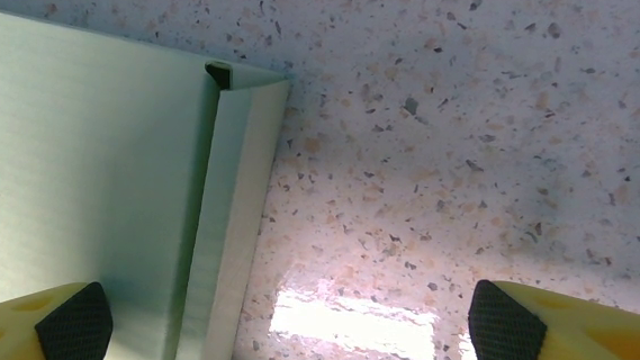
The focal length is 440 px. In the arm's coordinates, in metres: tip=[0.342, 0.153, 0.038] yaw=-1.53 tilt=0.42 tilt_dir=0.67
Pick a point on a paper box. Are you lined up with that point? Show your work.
Paper box: pixel (86, 155)
Spot straight below the gripper: (315, 253)
Error right in the image ≈ -0.044 m
Error up in the image ≈ 0.032 m
Image right, in the arm's axes = (cos(yaw), sin(yaw)) = (cos(-1.53), sin(-1.53)) = (0.041, -0.999)
Image up, in the arm's axes = (-sin(yaw), cos(yaw)) = (0.999, 0.041)
Move = error right · image right + error up · image up = -0.044 · (0.041, -0.999) + 0.032 · (0.999, 0.041) = (0.030, 0.045) m
Goal = tip + move = (0.342, 0.153) + (0.030, 0.045) = (0.372, 0.198) m
Distance to move = √(0.030² + 0.045²) = 0.054 m
Lined up (within 0.02 m)? 0.054 ≥ 0.02, so no
